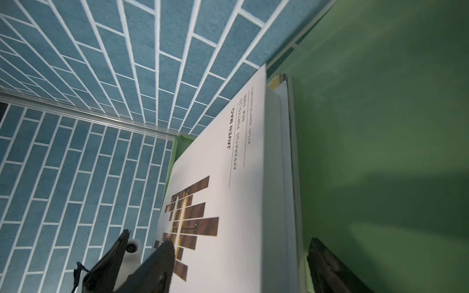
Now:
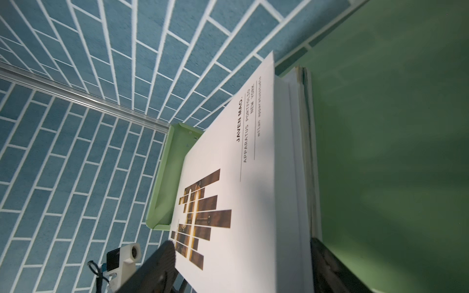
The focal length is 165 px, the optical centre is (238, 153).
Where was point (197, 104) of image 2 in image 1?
[201, 112]
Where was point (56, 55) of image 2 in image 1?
[73, 85]
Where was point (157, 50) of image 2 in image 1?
[154, 69]
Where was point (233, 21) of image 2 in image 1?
[217, 34]
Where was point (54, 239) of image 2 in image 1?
[87, 246]
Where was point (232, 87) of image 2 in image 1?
[229, 93]
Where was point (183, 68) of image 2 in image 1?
[181, 82]
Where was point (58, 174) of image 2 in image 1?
[86, 188]
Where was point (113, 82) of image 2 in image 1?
[123, 101]
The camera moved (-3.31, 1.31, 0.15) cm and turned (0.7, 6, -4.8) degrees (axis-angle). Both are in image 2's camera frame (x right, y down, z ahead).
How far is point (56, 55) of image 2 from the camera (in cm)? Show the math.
In image 1: (73, 85)
Lens distortion: small, but non-square pixels can throw off triangulation
Depth ≈ 36.8 cm
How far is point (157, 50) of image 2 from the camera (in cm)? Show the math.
In image 1: (154, 69)
Lens distortion: small, but non-square pixels can throw off triangulation
Depth ≈ 29.6 cm
